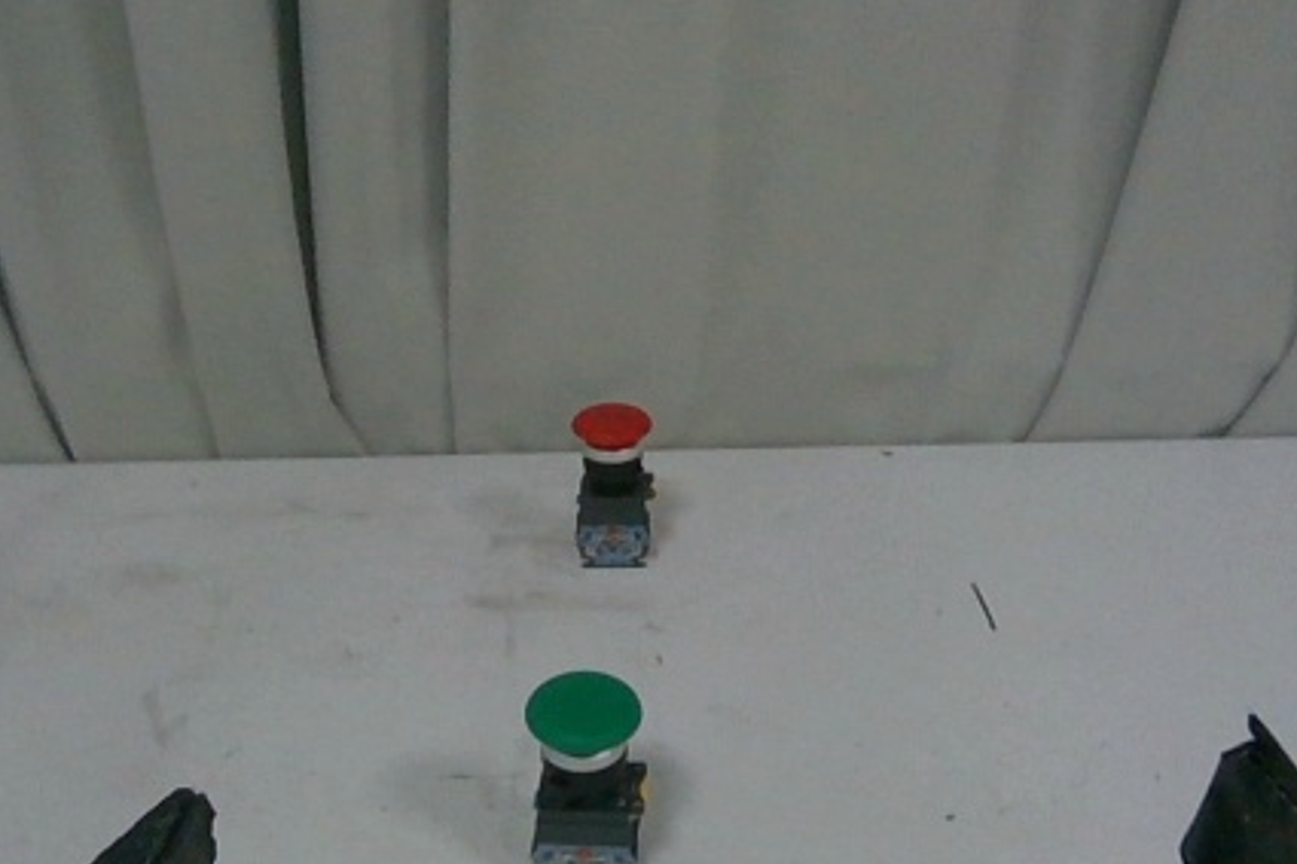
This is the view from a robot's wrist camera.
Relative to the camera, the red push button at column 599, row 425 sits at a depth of 22.7 inches.
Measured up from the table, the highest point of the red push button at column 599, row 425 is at 2.9 inches.
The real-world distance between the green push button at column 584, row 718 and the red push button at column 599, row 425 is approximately 8.4 inches.
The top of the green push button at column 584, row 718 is 3.0 inches above the table.
